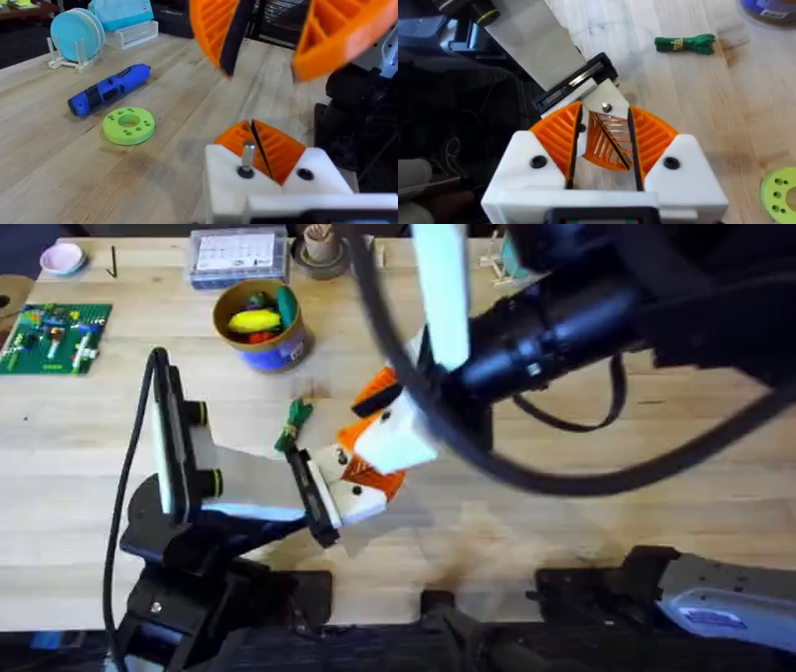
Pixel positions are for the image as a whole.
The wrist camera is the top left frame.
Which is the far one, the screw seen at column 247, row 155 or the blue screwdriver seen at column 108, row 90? The blue screwdriver is the more distant one.
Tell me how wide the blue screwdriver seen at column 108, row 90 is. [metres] Looks like 0.05m.
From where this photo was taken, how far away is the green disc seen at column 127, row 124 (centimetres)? It's about 41cm away.
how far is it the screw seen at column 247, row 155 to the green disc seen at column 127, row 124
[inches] Straight line: 12in.
